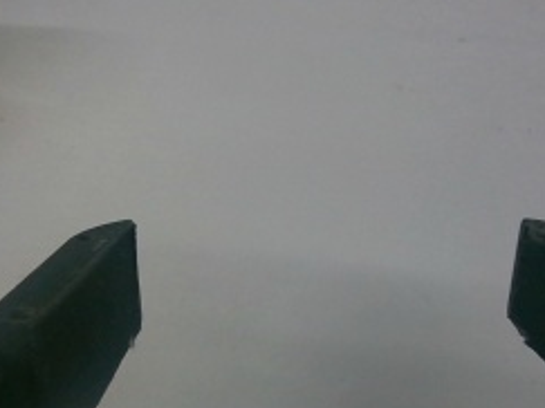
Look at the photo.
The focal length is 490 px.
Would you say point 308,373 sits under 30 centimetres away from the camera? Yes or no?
Yes
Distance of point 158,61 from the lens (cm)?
27.9 centimetres
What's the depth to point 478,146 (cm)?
21.3 centimetres
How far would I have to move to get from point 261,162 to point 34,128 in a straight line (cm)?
12.4 centimetres
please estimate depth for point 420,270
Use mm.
179 millimetres
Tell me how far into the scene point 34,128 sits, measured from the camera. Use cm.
25.4 centimetres
